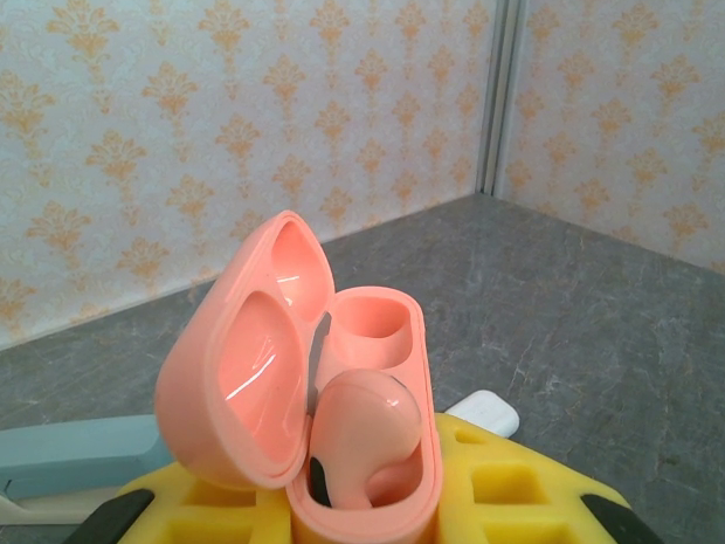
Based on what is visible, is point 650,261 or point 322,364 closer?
point 322,364

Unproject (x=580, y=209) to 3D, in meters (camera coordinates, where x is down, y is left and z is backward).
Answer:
(-0.105, -0.370, -0.779)

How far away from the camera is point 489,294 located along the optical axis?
550 mm

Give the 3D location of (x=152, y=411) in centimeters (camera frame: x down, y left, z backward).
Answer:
(11.8, 17.8, -38.7)

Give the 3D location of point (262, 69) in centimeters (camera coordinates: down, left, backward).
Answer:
(-24.6, 12.2, -55.7)

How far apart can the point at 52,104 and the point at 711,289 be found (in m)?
0.758

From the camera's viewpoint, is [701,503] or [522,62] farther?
[522,62]

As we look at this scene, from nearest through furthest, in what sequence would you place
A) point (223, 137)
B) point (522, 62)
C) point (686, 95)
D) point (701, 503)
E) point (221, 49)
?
1. point (701, 503)
2. point (221, 49)
3. point (223, 137)
4. point (686, 95)
5. point (522, 62)

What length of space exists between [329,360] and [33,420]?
1.350 feet

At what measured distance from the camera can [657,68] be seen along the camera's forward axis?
0.630 m

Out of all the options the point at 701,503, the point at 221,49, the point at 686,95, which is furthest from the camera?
the point at 686,95

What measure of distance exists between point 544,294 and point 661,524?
285 millimetres

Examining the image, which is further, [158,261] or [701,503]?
[158,261]

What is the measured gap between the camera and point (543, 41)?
2.431ft

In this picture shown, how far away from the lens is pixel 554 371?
0.431m

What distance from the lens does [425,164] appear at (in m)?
0.795

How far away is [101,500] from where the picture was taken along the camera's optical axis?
11.53 inches

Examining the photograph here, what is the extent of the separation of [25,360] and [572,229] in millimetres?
723

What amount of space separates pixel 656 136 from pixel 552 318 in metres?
0.358

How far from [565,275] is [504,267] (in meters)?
0.075

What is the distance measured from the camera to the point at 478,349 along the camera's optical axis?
0.460 meters

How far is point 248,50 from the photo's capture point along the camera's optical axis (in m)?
0.538

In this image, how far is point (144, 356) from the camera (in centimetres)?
44.9
